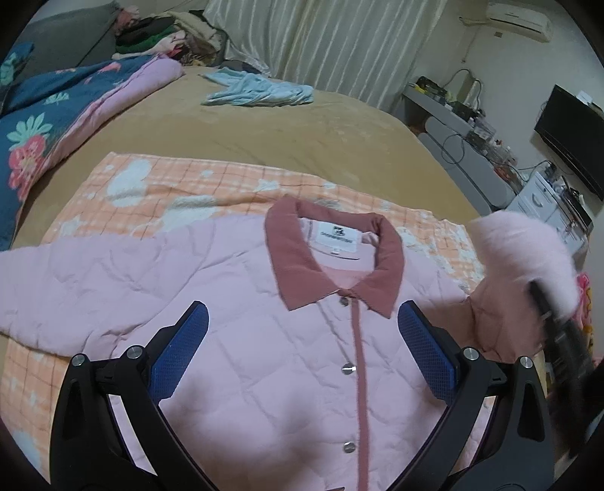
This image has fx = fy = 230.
If I drew a straight line from the surface at (179, 255) to the surface at (260, 428), how long would it be?
A: 38.8 centimeters B: 13.3 centimeters C: 22.7 centimeters D: 7.8 centimeters

C

need distance the surface at (377, 277) to the surface at (138, 338)
A: 67.6 centimeters B: 139.6 centimeters C: 288.0 centimeters D: 32.8 centimeters

D

What distance is the surface at (377, 277) from the camera at?
A: 18.3 centimeters B: 33.6 centimeters C: 61.7 centimeters

B

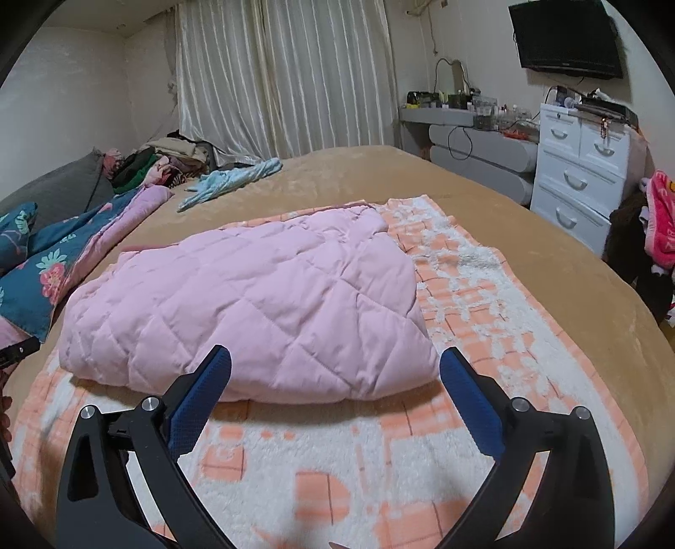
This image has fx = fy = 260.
If I drew a straight line from the surface at (500, 278) to the surface at (346, 172), how long would it be?
A: 168.2 centimeters B: 112.6 centimeters C: 251.3 centimeters D: 75.4 centimeters

D

need distance the surface at (279, 72) to the surface at (398, 95)
A: 71.6 centimeters B: 126.6 centimeters

B

What distance is the surface at (346, 172) from the camera at?
A: 175.7 centimeters B: 93.1 centimeters

B

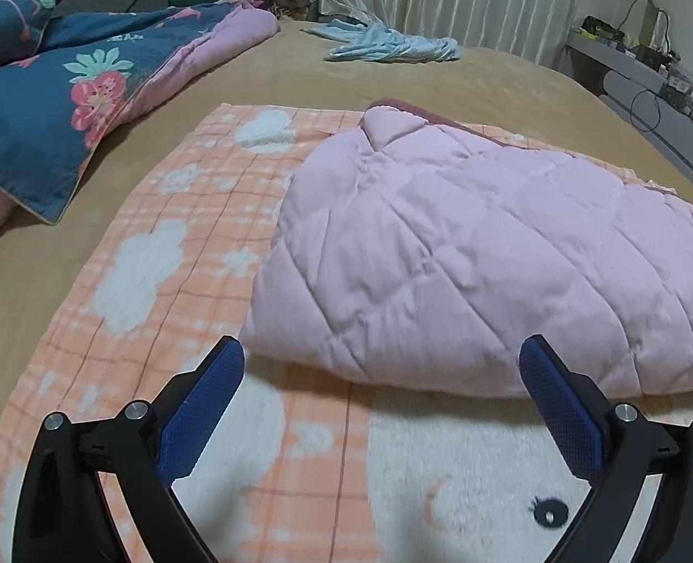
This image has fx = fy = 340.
If I drew a straight line from the surface at (218, 246) to the surface at (457, 386), how long would it be?
A: 51.9 centimeters B: 25.0 centimeters C: 36.0 centimeters

B

need distance the surface at (114, 102) to the surface at (274, 354)
A: 104.0 centimeters B: 24.2 centimeters C: 11.7 centimeters D: 50.2 centimeters

D

What distance is the surface at (238, 165) from the camera at?
A: 40.9 centimeters B: 25.6 centimeters C: 65.3 centimeters

A

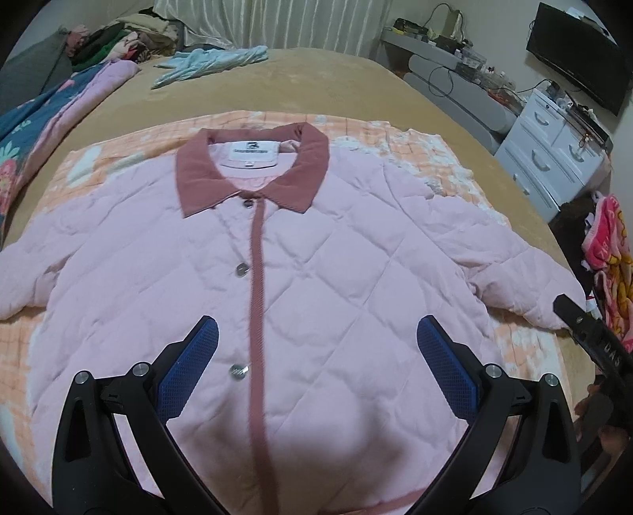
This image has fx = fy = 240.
If I drew a straight line from the surface at (374, 412) to the surface at (455, 113), how long would it be?
A: 173.9 centimeters B: 97.8 centimeters C: 55.0 centimeters

A

need distance the surface at (125, 267) to the surface at (351, 352)
A: 54.8 centimeters B: 25.3 centimeters

B

What distance is the surface at (374, 412) from the camera at?
A: 16.9 centimeters B: 8.2 centimeters C: 11.8 centimeters

A

